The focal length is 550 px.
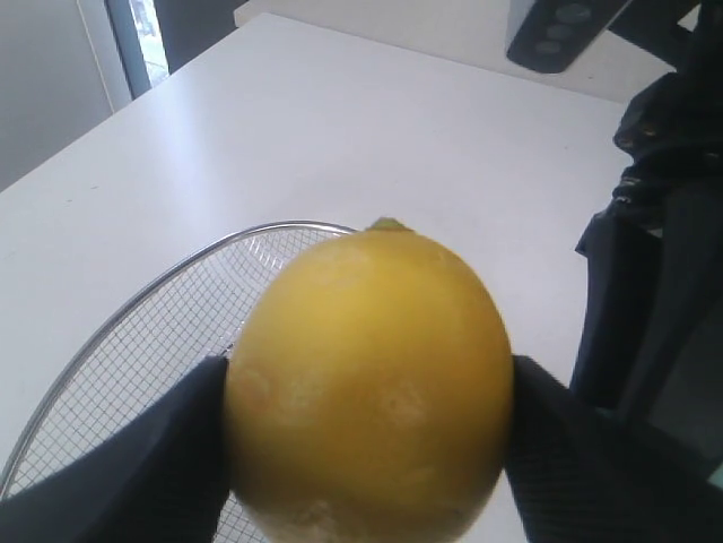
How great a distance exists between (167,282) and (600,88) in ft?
1.989

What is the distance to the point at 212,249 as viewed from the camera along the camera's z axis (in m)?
0.411

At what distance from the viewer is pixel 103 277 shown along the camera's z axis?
472 mm

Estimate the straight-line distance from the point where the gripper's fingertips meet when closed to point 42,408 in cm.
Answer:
27.8

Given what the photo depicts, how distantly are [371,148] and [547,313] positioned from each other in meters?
0.274

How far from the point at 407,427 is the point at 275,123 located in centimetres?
60.3

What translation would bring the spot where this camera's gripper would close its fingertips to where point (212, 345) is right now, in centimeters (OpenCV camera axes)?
(-11.1, 4.2, 29.5)

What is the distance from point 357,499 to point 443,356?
25mm

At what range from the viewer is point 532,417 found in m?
0.099

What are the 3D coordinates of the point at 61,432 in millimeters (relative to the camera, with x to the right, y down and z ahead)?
(-178, 111, 336)

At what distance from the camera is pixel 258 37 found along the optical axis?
81.5 centimetres

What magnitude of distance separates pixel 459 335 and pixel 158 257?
442 millimetres

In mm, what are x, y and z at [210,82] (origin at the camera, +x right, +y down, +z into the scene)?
(-191, -211, 718)

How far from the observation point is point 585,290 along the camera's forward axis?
19.19 inches

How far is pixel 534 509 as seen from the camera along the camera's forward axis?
9.9cm

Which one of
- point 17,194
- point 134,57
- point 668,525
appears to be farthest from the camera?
point 134,57

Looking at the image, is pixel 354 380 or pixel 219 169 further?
pixel 219 169

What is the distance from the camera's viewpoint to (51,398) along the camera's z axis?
0.326 metres

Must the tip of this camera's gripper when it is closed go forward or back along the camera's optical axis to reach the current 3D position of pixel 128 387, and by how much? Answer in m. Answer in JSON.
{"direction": "forward", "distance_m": 0.258}

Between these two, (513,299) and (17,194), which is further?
(17,194)

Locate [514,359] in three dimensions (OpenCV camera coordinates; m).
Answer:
(0.031, 0.022, 0.111)

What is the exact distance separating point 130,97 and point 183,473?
1.176 m

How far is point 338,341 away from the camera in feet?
0.295

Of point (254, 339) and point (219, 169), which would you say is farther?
point (219, 169)

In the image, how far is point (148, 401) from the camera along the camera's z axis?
383 millimetres

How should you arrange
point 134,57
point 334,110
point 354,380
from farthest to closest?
point 134,57, point 334,110, point 354,380

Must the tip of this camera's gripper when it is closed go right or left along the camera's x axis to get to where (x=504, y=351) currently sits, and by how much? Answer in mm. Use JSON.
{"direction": "right", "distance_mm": 25}
